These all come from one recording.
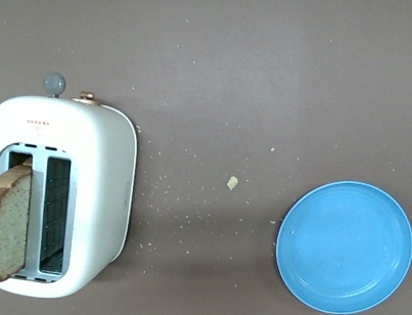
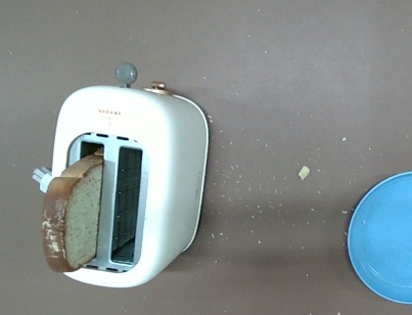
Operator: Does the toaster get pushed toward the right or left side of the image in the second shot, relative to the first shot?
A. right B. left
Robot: A
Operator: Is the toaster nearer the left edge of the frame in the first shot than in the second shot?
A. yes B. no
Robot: A
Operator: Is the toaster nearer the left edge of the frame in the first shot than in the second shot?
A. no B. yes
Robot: B
